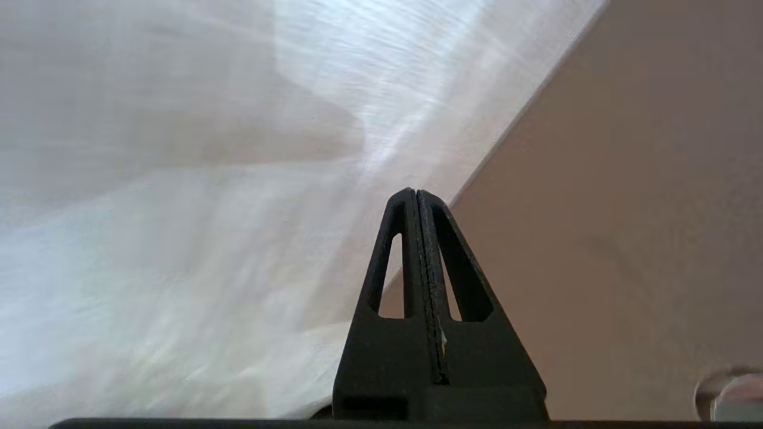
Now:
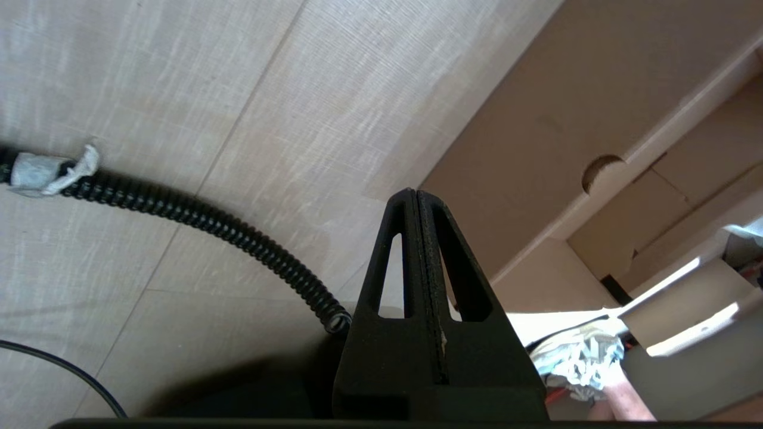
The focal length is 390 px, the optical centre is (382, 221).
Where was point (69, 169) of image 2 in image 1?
out of view
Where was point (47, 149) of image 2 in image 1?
out of view
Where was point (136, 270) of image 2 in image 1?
out of view
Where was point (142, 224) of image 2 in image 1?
out of view
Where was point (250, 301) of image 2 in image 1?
out of view
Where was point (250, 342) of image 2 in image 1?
out of view
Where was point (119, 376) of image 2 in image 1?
out of view
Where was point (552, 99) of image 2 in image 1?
[595, 193]
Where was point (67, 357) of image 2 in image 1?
out of view
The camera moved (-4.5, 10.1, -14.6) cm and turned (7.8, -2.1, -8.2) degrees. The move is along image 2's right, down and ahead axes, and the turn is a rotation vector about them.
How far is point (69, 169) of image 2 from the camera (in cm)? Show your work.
Match in image 1: out of view, so can't triangulate
Depth ≈ 21.9 cm
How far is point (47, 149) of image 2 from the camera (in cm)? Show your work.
Match in image 1: out of view, so can't triangulate
Depth ≈ 22.5 cm
